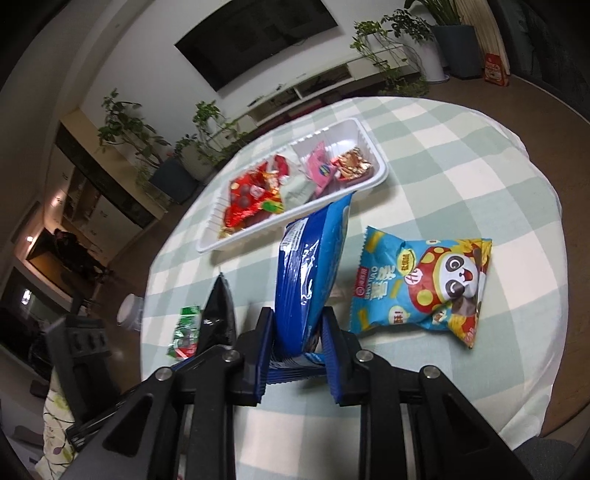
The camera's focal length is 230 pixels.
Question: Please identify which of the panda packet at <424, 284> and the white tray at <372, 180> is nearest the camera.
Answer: the panda packet

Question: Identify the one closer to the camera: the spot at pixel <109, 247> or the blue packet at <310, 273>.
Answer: The blue packet at <310, 273> is nearer.

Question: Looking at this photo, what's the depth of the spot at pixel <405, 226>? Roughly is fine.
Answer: 7 in from the camera.

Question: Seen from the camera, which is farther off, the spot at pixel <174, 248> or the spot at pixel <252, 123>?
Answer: The more distant is the spot at pixel <252, 123>.

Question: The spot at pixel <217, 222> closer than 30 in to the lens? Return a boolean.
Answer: true

